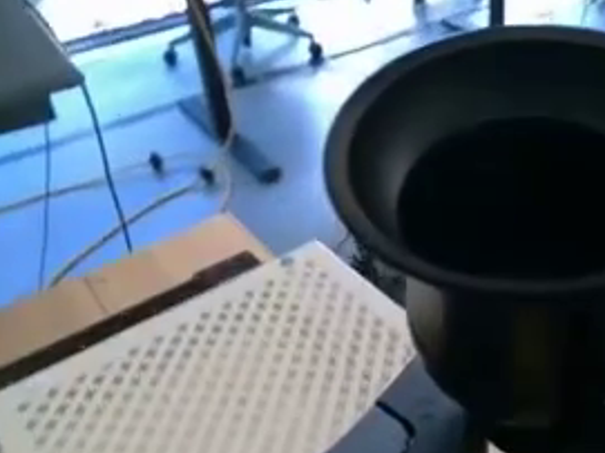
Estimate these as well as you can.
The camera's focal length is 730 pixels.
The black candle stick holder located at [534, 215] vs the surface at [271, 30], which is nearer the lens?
The black candle stick holder located at [534, 215].

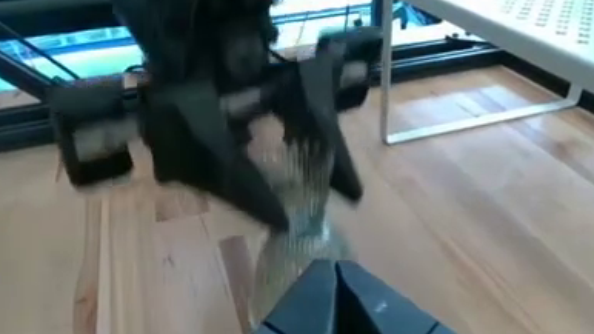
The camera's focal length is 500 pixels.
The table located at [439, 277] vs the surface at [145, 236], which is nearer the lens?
The table located at [439, 277].

